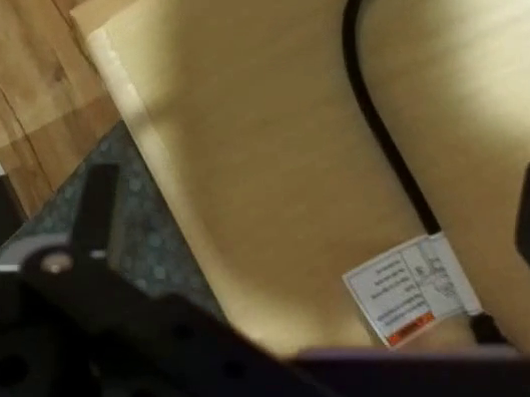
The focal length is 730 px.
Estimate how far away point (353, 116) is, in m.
0.411
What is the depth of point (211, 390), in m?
0.082
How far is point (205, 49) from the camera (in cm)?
44.1
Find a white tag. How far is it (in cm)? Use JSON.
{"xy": [410, 287], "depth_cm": 40.3}
